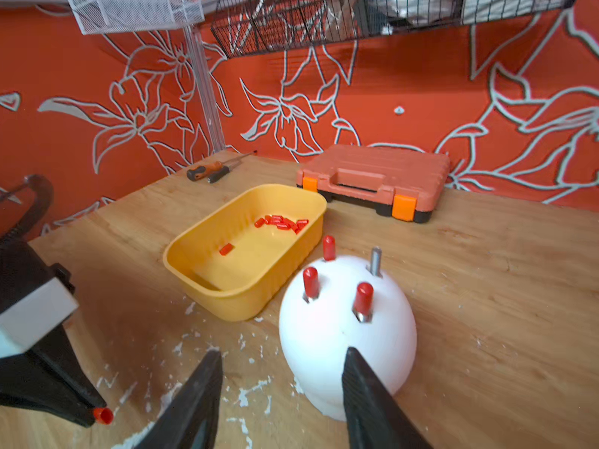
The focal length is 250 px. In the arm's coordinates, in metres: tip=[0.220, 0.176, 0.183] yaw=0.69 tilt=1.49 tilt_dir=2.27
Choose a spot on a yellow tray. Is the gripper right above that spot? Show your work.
Yellow tray: pixel (251, 268)
Spot straight below the gripper: below the picture
Error right in the picture: about -0.072 m
Error up in the picture: about 0.249 m
Picture right, in the arm's axes = (cos(yaw), sin(yaw)) = (cos(0.69), sin(0.69)) = (0.771, 0.637)
Picture up, in the arm's axes = (-sin(yaw), cos(yaw)) = (-0.637, 0.771)
Move = error right * picture right + error up * picture up = -0.072 * (0.771, 0.637) + 0.249 * (-0.637, 0.771) = (-0.214, 0.146) m
Target = tip + move = (0.220, 0.176) + (-0.214, 0.146) = (0.006, 0.322) m
Distance to move = sqrt((-0.214)^2 + 0.146^2) = 0.259 m
Lined up (within 0.02 m)? 0.259 >= 0.02, so no
